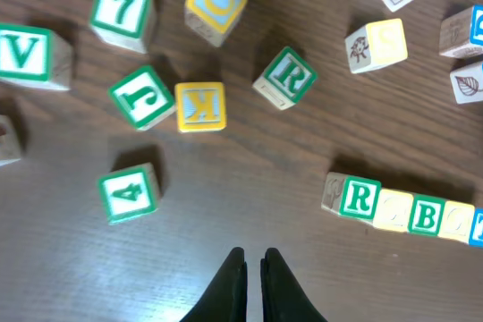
**Question:** To put a marker next to the yellow cube at 200,97 on the side farthest from the yellow block at 395,200, should it go on the left or right of the yellow cube at 200,97 in the photo?
**Answer:** Left

**Question:** If the yellow cube at 200,97 and the yellow block at 395,200 swapped places, which way would the yellow cube at 200,97 have to move across the image, right or left?
**Answer:** Right

**Question:** After turning the picture upside down, would the yellow block at 395,200 end up nearer the top edge than the yellow cube at 200,97?
**Answer:** Yes

